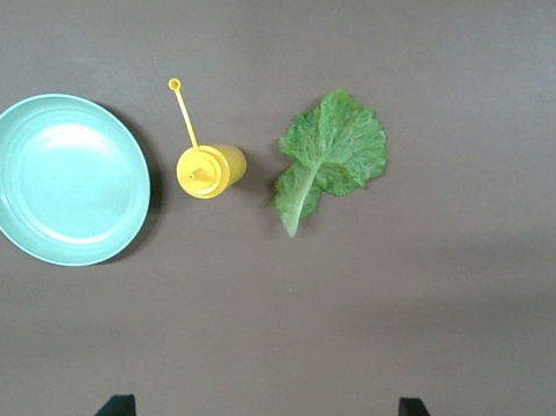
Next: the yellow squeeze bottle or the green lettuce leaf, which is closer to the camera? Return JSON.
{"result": "yellow squeeze bottle"}
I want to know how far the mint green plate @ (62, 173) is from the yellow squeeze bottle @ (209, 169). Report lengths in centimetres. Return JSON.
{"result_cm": 25.2}
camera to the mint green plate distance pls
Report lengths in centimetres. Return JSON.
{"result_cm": 53.3}
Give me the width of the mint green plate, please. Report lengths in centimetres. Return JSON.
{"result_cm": 19.7}
